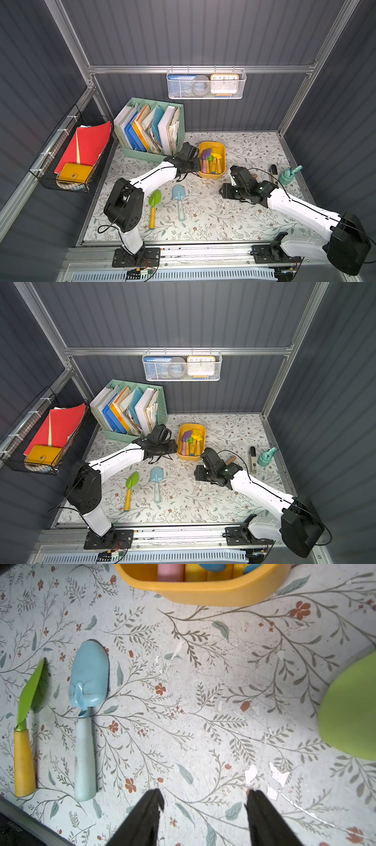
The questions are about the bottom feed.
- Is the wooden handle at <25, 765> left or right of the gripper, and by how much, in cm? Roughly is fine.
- left 29 centimeters
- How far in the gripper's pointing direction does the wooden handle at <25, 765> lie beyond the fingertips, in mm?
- 161 millimeters
